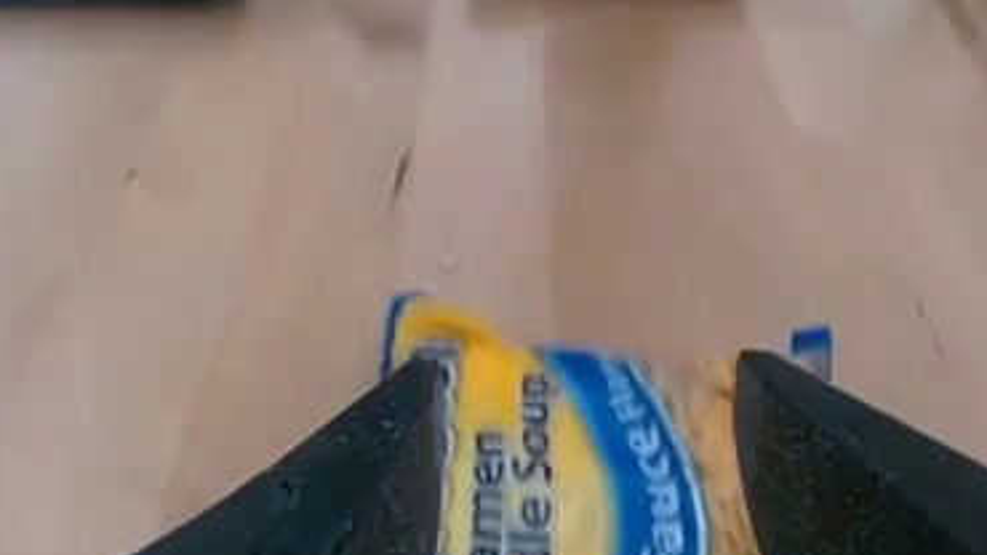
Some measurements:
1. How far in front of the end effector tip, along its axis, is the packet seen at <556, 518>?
Approximately 4.4 cm.
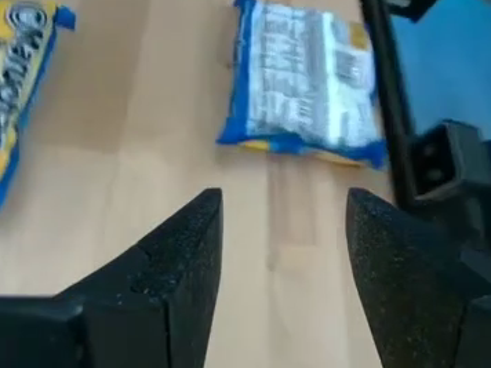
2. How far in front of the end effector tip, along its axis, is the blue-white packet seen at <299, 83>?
Approximately 19.6 cm.
